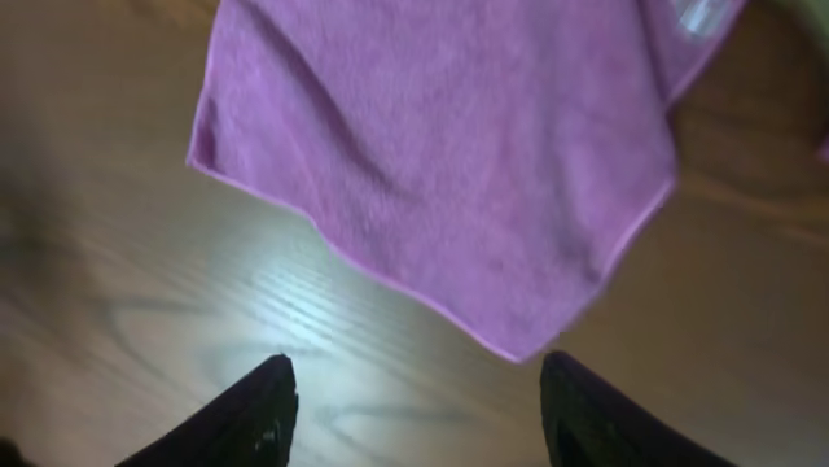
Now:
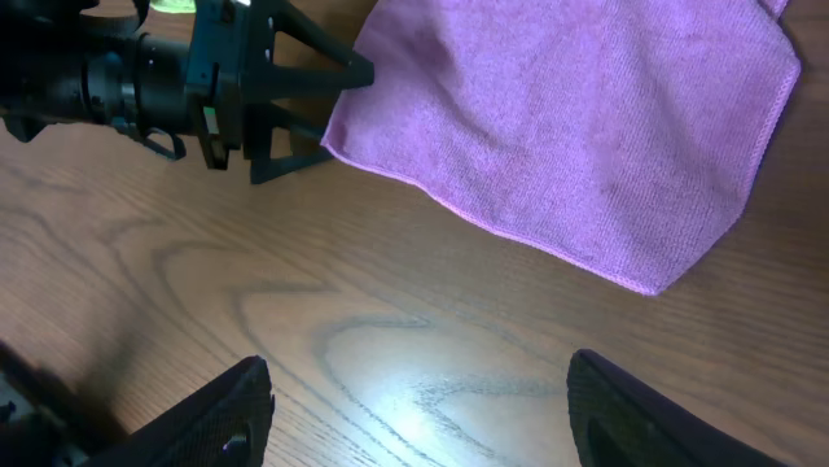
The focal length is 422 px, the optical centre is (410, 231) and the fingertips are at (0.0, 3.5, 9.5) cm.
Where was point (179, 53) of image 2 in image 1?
out of view
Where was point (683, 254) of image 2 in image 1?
[548, 334]
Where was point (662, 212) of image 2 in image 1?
[539, 294]
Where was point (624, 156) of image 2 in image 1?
[515, 236]
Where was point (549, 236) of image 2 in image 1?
[439, 296]
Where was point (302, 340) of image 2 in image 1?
[193, 362]
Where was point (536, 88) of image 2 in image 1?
[438, 129]
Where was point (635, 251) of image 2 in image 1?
[511, 325]
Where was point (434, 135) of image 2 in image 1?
[325, 175]
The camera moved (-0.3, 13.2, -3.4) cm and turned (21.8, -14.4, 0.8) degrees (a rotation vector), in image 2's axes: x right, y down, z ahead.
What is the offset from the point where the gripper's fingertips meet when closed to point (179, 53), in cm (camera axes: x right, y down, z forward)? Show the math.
Match in image 1: out of view, so can't triangulate
Estimated depth ≈ 24.0 cm
Right of the camera ≈ -13.3 cm
Down from the camera ≈ -10.2 cm
Offset = (right, down, depth) − fingertips = (-13.3, -10.2, 24.0) − (0.0, 3.5, 9.5) = (-13.3, -13.7, 14.5) cm
Between the fingers? no
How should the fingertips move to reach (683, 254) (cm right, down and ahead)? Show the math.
Match in image 1: (548, 334)
Lens distortion: small
Corrected for the turn = (548, 334) rotated by (-21.8, 14.4, -0.8) degrees = (731, 562)
Parallax in y = 562 − 254 = 308 px
Pixels from centre = 562 − 231 = 331 px
Depth = (focal length × move down − pixels from centre × move ahead) / parallax = (422 × 13.2 − 331 × (-3.4)) / 308 = (5570.4 − (-1125.4)) / 308 = 6695.8 / 308 = 21.7 cm
Right of the camera ≈ 14.2 cm
Down from the camera ≈ 1.2 cm
Offset = (right, down, depth) − fingertips = (14.2, 1.2, 21.7) − (0.0, 3.5, 9.5) = (14.2, -2.3, 12.2) cm
Between the fingers? no
